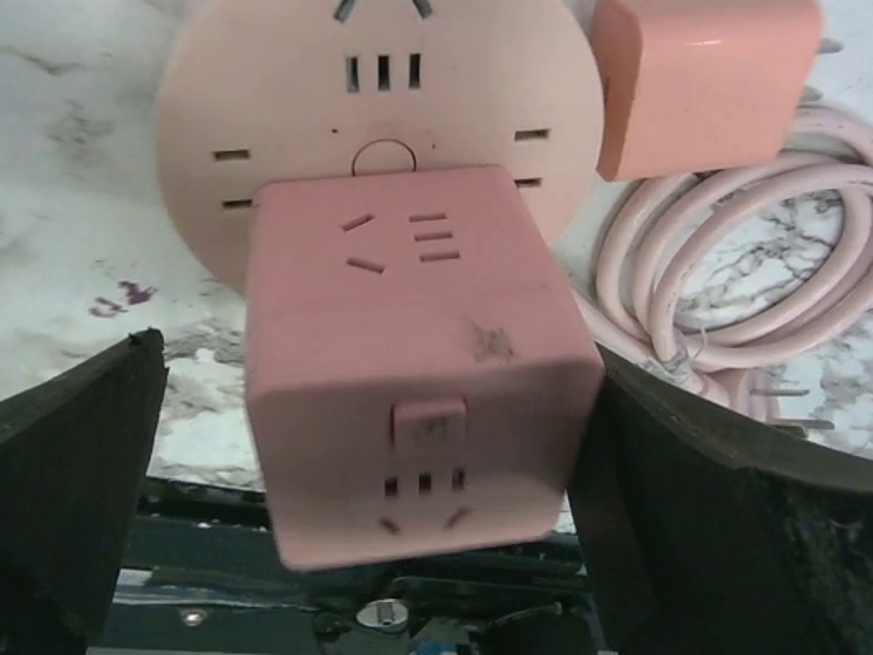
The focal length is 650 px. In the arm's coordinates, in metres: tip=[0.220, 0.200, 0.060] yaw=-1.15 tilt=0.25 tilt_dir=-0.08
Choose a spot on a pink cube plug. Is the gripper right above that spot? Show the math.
Pink cube plug: pixel (413, 342)
Going straight down, the gripper lands at: (358, 346)
Gap right in the image ≈ 0.007 m
Gap up in the image ≈ 0.031 m
Image right, in the arm's axes = (cos(yaw), sin(yaw)) = (cos(-1.15), sin(-1.15)) = (0.408, -0.913)
Image up, in the arm's axes = (-sin(yaw), cos(yaw)) = (0.913, 0.408)
Move = gap right × image right + gap up × image up = 0.007 × (0.408, -0.913) + 0.031 × (0.913, 0.408) = (0.031, 0.006) m
Goal = tip + move = (0.220, 0.200) + (0.031, 0.006) = (0.251, 0.206) m
Length of the move = √(0.031² + 0.006²) = 0.032 m
Lined up (within 0.02 m)? 0.032 ≥ 0.02, so no
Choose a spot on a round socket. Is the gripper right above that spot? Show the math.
Round socket: pixel (380, 58)
Going straight down, the gripper lands at: (358, 346)
Gap right in the image ≈ 0.009 m
Gap up in the image ≈ 0.059 m
Image right, in the arm's axes = (cos(yaw), sin(yaw)) = (cos(-1.15), sin(-1.15)) = (0.408, -0.913)
Image up, in the arm's axes = (-sin(yaw), cos(yaw)) = (0.913, 0.408)
Move = gap right × image right + gap up × image up = 0.009 × (0.408, -0.913) + 0.059 × (0.913, 0.408) = (0.058, 0.016) m
Goal = tip + move = (0.220, 0.200) + (0.058, 0.016) = (0.278, 0.216) m
Length of the move = √(0.058² + 0.016²) = 0.060 m
Lined up (within 0.02 m)? 0.060 ≥ 0.02, so no
